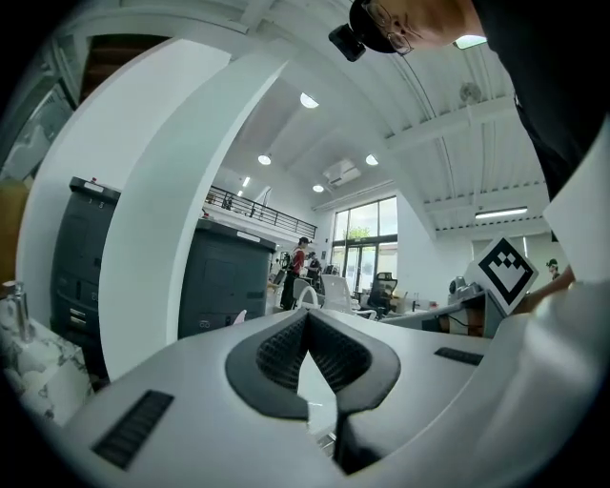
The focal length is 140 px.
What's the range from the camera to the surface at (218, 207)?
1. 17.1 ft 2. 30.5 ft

1.

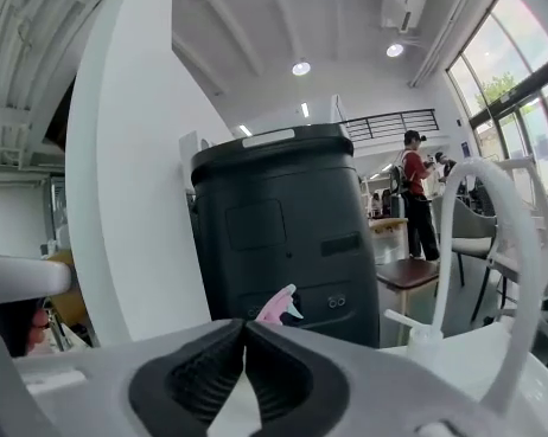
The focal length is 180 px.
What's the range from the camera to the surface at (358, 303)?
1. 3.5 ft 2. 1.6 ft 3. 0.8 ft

2.

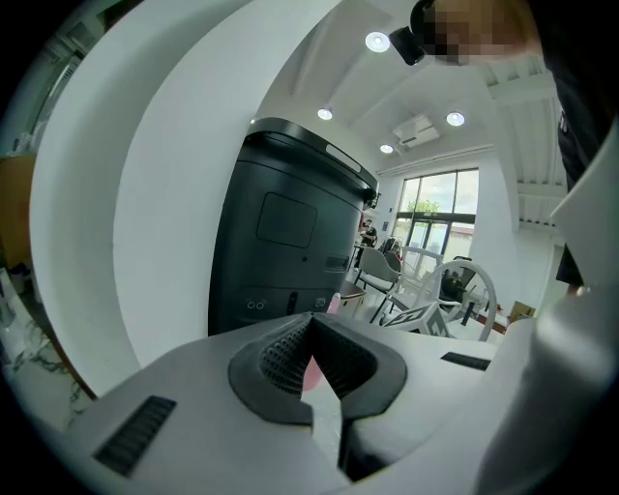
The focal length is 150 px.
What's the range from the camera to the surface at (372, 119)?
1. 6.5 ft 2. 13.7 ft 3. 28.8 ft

2.

